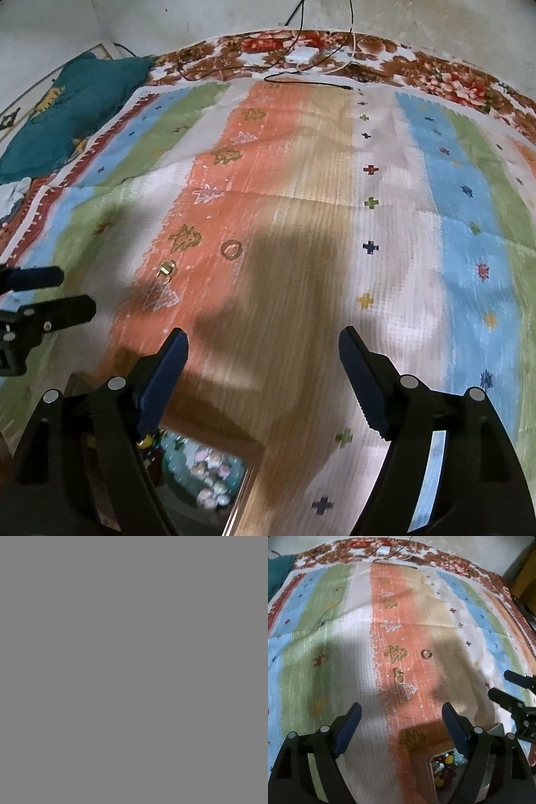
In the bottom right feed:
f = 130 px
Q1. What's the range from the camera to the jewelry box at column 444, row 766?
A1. 14.7 centimetres

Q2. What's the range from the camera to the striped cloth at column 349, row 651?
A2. 20.9 centimetres

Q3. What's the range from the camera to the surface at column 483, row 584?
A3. 61.3 centimetres

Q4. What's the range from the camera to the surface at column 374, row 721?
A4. 16.9 centimetres

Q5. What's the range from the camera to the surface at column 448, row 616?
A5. 31.1 centimetres

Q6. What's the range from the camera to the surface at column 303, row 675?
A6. 17.0 centimetres

